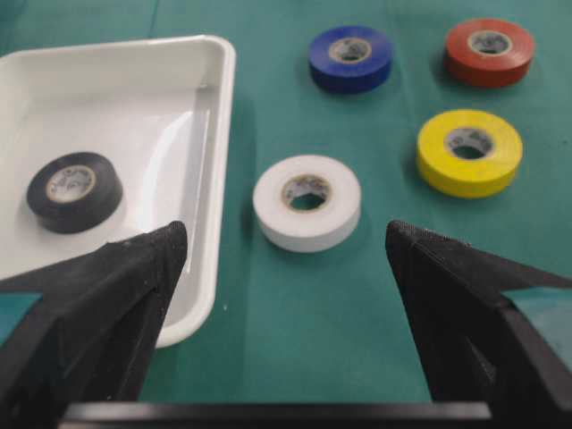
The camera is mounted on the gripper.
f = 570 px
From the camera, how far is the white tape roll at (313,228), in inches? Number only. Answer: 15.1
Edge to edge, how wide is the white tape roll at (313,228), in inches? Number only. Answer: 2.9
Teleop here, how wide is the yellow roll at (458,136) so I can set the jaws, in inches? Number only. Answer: 2.8
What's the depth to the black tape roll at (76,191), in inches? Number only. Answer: 16.8
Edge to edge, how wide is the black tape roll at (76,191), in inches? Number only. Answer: 2.5
